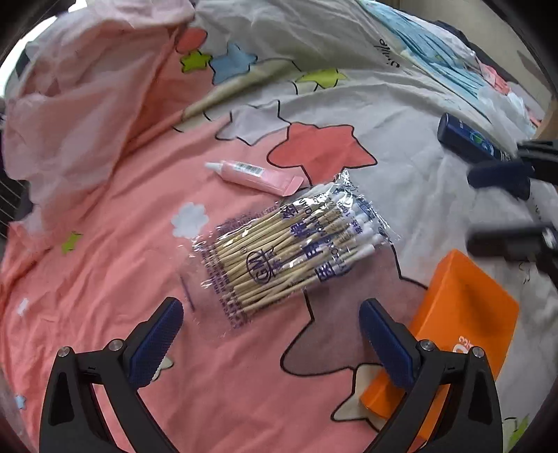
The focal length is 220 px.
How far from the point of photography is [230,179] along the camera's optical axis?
0.487ft

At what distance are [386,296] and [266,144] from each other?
5.63 inches

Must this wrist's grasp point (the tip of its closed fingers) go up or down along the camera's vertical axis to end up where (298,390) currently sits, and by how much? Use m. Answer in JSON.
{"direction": "down", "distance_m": 0.046}

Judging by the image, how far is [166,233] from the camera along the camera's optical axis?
13.9 cm

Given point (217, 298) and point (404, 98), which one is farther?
point (404, 98)

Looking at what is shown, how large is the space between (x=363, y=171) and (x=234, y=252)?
10.8 cm

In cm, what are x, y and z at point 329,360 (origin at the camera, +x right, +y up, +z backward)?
(3.1, -6.5, -9.9)

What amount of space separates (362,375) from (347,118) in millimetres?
203

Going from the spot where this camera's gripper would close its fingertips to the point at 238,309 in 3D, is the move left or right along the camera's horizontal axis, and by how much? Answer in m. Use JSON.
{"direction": "left", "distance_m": 0.018}

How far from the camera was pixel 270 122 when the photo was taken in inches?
6.91

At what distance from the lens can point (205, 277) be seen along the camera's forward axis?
12.4 centimetres

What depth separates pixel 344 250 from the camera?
0.11 metres

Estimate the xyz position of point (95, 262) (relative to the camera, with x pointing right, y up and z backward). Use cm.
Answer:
(-15.0, -2.0, -13.7)

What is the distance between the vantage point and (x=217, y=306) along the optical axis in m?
0.12

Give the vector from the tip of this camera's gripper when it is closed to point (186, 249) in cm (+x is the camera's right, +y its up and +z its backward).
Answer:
(-5.5, 2.8, -0.1)

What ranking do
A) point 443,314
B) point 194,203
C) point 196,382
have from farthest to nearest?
point 194,203 → point 196,382 → point 443,314

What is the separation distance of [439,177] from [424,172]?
0.051ft

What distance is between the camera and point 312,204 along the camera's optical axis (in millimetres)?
127

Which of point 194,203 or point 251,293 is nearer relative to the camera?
point 251,293

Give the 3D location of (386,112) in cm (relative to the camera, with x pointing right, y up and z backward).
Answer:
(11.8, 13.0, -16.9)

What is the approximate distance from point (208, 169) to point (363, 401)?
18.7 cm

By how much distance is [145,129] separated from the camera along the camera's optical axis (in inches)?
7.46

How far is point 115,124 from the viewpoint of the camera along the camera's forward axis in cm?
15.7

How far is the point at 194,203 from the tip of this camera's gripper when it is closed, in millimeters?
83

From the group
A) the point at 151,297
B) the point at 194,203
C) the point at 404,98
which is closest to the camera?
the point at 151,297

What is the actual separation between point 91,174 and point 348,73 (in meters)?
0.33

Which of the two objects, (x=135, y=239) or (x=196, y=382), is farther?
(x=135, y=239)
